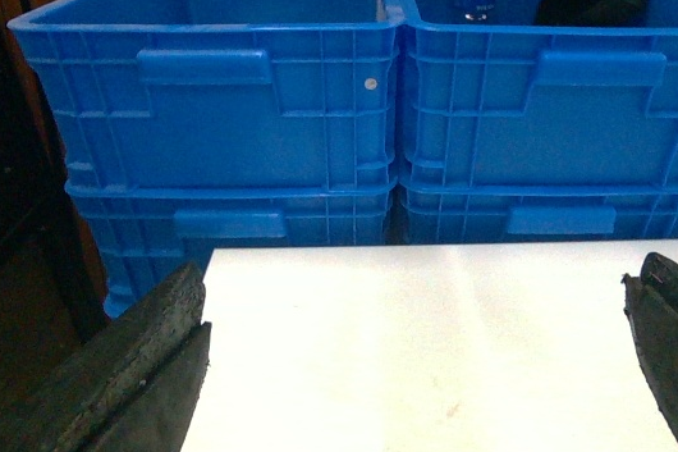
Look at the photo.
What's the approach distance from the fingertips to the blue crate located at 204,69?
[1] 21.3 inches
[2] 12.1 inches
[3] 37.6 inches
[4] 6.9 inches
2

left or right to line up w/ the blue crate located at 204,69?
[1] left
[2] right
1

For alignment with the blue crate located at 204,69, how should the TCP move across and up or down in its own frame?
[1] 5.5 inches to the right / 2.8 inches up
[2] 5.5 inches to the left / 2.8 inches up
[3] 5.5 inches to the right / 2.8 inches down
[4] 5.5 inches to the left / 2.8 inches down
4

